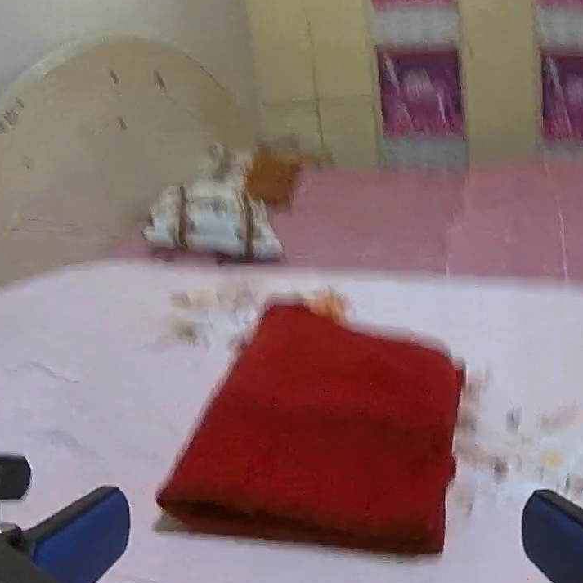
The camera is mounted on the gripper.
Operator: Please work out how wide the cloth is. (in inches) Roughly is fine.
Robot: around 8 inches
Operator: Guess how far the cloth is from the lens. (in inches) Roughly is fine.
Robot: around 18 inches
